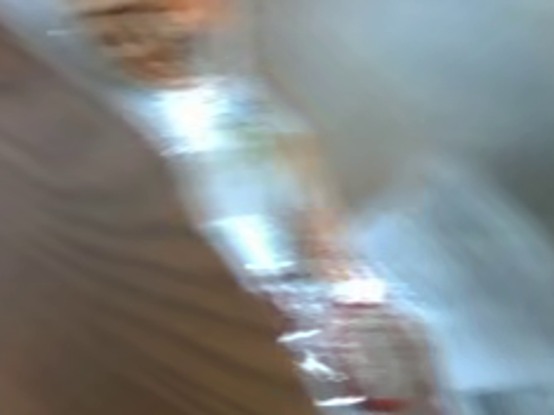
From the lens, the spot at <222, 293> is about 194 millimetres away.
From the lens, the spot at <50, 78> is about 225 millimetres away.
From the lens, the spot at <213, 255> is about 193 millimetres away.
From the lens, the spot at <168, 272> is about 209 millimetres away.
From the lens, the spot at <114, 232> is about 223 millimetres away.
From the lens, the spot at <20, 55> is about 233 millimetres away.
